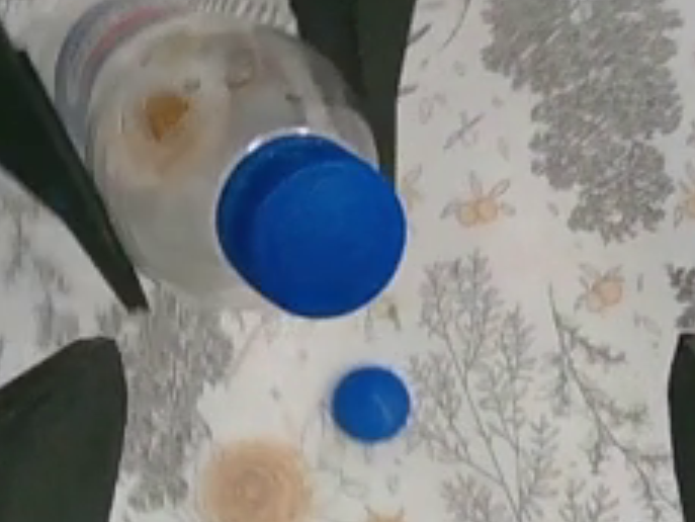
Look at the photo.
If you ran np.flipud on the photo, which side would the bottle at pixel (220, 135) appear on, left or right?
left
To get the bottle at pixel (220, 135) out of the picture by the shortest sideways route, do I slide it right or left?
left
